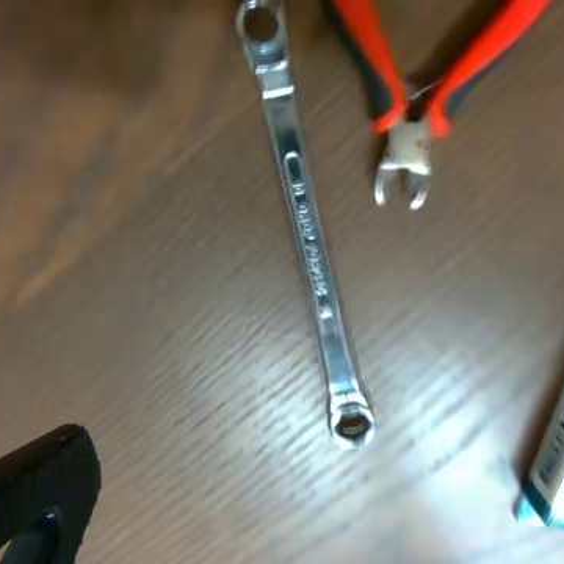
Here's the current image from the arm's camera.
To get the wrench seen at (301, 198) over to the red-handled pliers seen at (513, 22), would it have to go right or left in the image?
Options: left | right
right
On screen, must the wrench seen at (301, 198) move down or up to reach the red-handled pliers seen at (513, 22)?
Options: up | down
up
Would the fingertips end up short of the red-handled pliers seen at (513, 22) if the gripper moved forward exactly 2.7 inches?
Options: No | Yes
Yes
